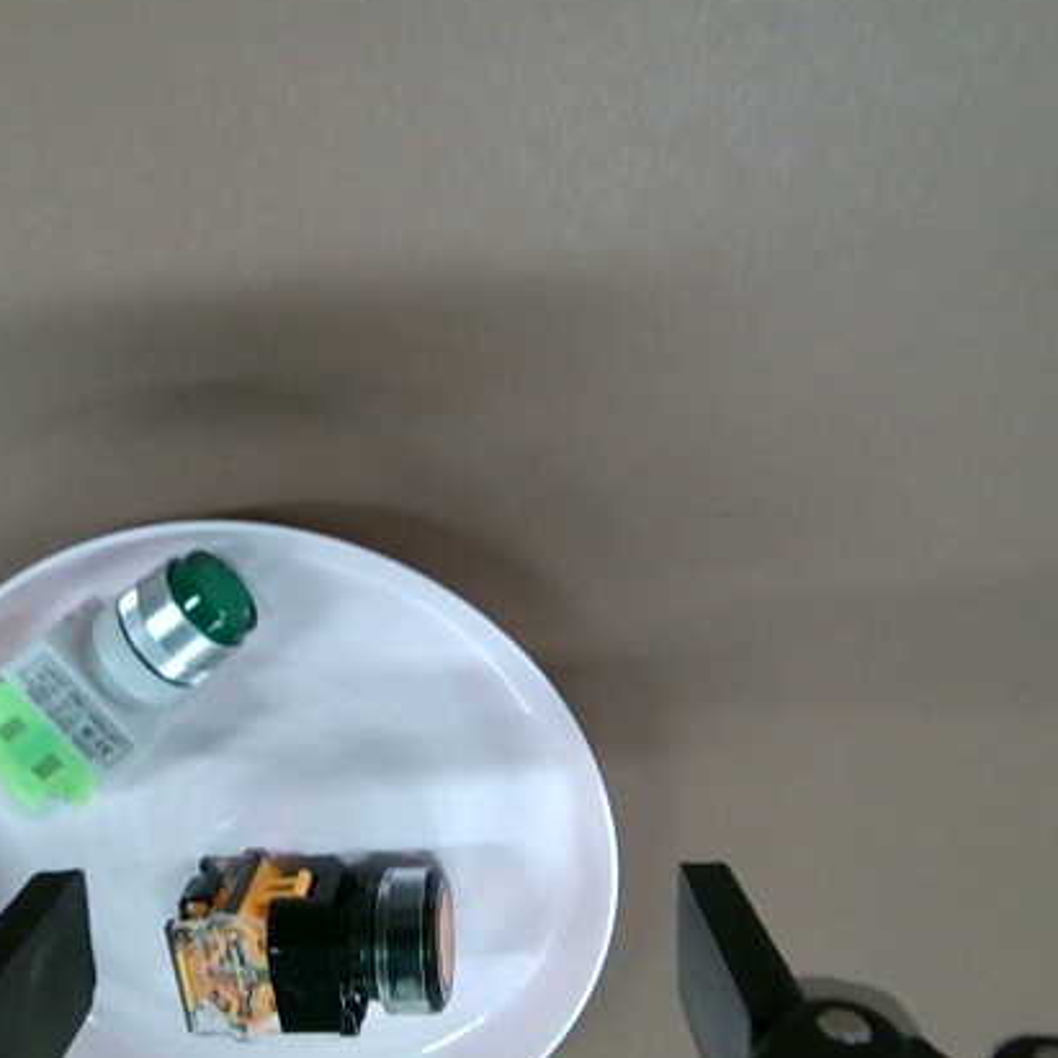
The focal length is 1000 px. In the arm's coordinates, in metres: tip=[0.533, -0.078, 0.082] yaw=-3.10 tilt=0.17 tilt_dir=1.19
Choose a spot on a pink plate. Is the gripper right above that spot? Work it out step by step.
Pink plate: pixel (521, 673)
Going straight down, the gripper lands at: (425, 670)
Offset right in the image: about 0.023 m
Offset up in the image: about 0.004 m
Image right, in the arm's axes = (cos(yaw), sin(yaw)) = (cos(-3.10), sin(-3.10)) = (-0.999, -0.042)
Image up, in the arm's axes = (-sin(yaw), cos(yaw)) = (0.042, -0.999)
Move = offset right * image right + offset up * image up = 0.023 * (-0.999, -0.042) + 0.004 * (0.042, -0.999) = (-0.023, -0.005) m
New position = tip + move = (0.533, -0.078) + (-0.023, -0.005) = (0.510, -0.083) m
Length of the move = sqrt((-0.023)^2 + (-0.005)^2) = 0.024 m
Lined up (within 0.02 m)? 0.024 >= 0.02, so no
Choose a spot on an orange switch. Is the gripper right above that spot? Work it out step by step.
Orange switch: pixel (312, 940)
Going straight down, the gripper lands at: (425, 670)
Offset right in the image: about -0.027 m
Offset up in the image: about -0.060 m
Image right, in the arm's axes = (cos(yaw), sin(yaw)) = (cos(-3.10), sin(-3.10)) = (-0.999, -0.042)
Image up, in the arm's axes = (-sin(yaw), cos(yaw)) = (0.042, -0.999)
Move = offset right * image right + offset up * image up = -0.027 * (-0.999, -0.042) + (-0.060) * (0.042, -0.999) = (0.024, 0.061) m
New position = tip + move = (0.533, -0.078) + (0.024, 0.061) = (0.557, -0.017) m
Length of the move = sqrt(0.024^2 + 0.061^2) = 0.066 m
Lined up (within 0.02 m)? 0.066 >= 0.02, so no
